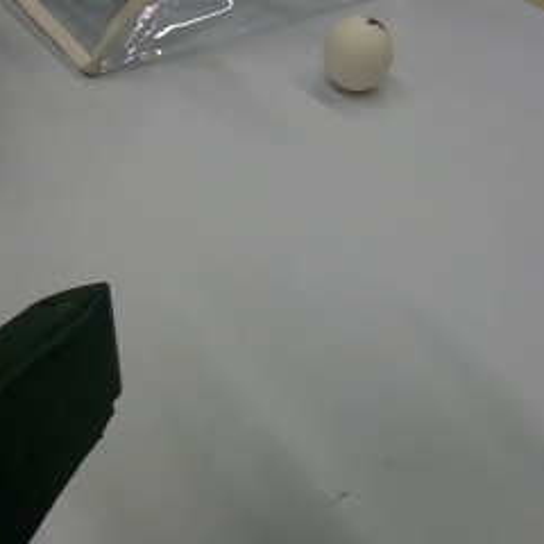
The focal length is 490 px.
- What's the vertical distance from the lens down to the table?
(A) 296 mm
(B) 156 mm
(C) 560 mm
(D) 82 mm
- B
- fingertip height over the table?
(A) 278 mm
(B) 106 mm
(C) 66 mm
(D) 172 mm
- C
